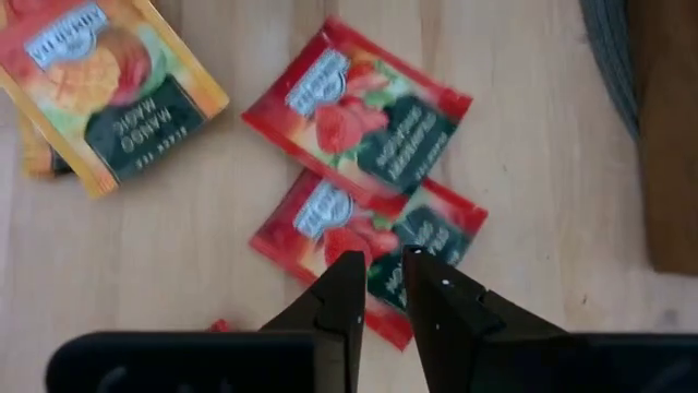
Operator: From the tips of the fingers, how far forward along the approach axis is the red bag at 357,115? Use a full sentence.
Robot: The approach-axis offset between the TCP and the red bag at 357,115 is 5.3 centimeters.
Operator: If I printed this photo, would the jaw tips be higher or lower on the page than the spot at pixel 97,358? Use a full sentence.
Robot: The jaw tips are higher in the photo.
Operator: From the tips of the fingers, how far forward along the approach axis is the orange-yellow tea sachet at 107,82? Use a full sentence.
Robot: The approach-axis offset between the TCP and the orange-yellow tea sachet at 107,82 is 4.8 centimeters.
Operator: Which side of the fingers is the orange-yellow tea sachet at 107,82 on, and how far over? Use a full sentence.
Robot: The sideways correction needed to align the end effector with the orange-yellow tea sachet at 107,82 is 10.6 centimeters to the left.
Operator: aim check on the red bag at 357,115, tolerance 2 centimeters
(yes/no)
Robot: no
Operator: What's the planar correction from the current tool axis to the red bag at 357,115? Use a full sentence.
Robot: Aligning the claw with the red bag at 357,115 in the gripper's frame takes 0.9 centimeters to the left and 3.6 centimeters up.
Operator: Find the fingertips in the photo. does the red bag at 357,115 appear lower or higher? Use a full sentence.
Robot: In the photo, the red bag at 357,115 appears higher than the fingertips.
